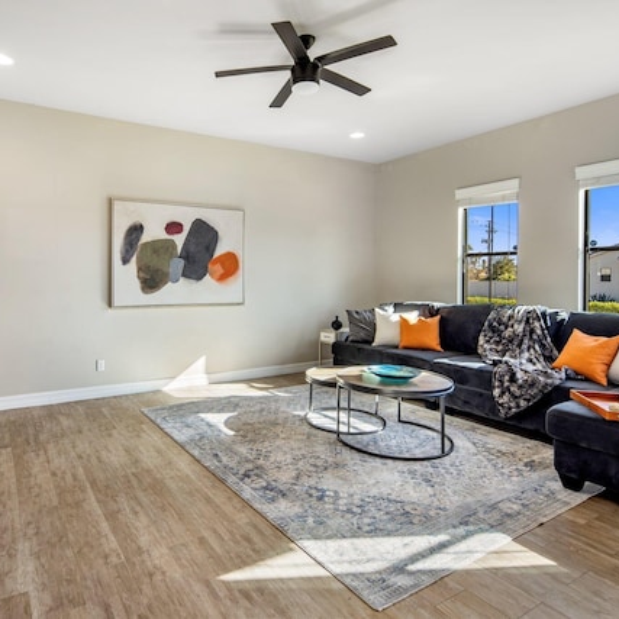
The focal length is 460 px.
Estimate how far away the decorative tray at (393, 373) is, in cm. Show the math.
Endpoints: (367, 369), (419, 373)
Actual size ≈ 38.0 cm
Size in the image = √((419 - 367)² + (373 - 369)²) = 52 px
Distance = focal length × actual size / size in the image = 460 × 38.0 / 52 = 336.2 cm
